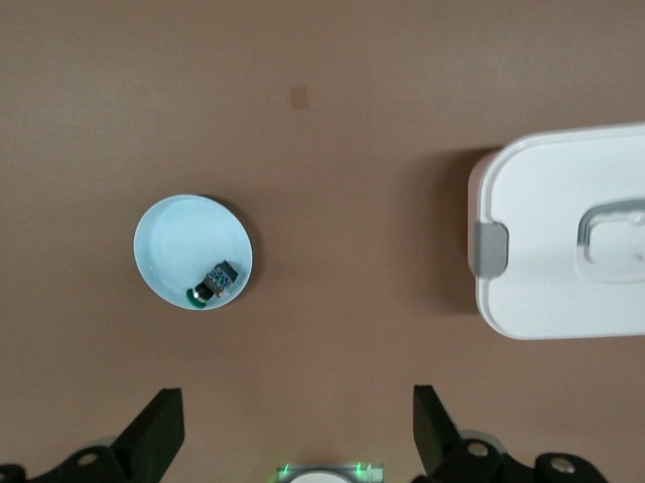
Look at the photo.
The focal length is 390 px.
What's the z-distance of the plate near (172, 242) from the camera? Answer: It's roughly 61.2 centimeters from the lens.
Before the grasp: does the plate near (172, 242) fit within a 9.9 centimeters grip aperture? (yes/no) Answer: No
